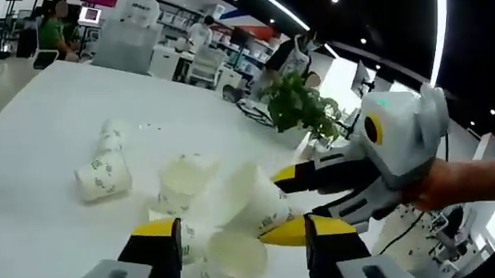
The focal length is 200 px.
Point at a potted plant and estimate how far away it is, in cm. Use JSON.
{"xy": [298, 106], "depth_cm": 77.5}
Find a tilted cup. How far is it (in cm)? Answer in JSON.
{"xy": [252, 195], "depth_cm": 16.6}
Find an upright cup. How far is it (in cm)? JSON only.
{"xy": [234, 259], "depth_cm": 17.9}
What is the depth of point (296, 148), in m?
0.896
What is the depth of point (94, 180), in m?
0.216
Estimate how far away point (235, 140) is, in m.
0.696
